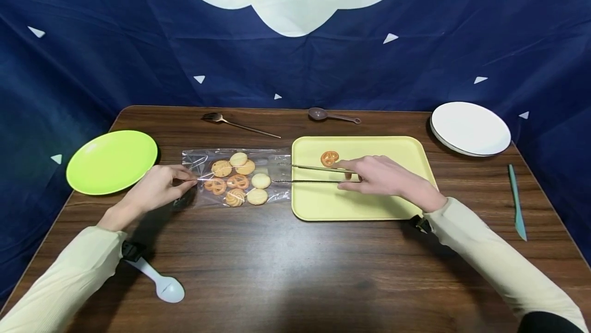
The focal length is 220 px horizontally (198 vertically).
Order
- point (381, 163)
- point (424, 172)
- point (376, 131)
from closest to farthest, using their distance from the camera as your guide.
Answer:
point (381, 163) → point (424, 172) → point (376, 131)

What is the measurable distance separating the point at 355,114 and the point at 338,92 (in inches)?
3.49

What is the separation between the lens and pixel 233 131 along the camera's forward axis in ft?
1.776

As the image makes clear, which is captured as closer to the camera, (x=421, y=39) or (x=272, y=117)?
(x=421, y=39)

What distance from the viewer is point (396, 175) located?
0.338 meters

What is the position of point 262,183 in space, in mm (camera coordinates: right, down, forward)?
(-86, 41, 465)

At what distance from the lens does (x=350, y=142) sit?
53.1cm

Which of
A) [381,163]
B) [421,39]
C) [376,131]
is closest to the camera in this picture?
[381,163]

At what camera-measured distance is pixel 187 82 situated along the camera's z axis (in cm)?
49.6

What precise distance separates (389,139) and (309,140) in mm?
198

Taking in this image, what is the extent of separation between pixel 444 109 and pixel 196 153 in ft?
2.012

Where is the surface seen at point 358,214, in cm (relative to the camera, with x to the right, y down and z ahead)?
(10.9, 10.8, 42.9)

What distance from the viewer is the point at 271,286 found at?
1.213 feet

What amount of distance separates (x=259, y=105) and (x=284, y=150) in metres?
0.165

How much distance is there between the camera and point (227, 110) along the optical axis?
581 millimetres

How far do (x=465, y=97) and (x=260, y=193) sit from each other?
0.572m

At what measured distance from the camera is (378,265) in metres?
0.391

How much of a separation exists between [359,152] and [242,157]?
0.275m

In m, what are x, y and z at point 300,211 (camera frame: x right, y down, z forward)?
(-0.004, 0.100, 0.429)

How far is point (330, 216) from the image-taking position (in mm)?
426

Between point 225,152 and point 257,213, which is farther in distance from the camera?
point 225,152

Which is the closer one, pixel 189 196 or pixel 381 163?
pixel 381 163

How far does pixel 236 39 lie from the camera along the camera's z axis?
0.390 m
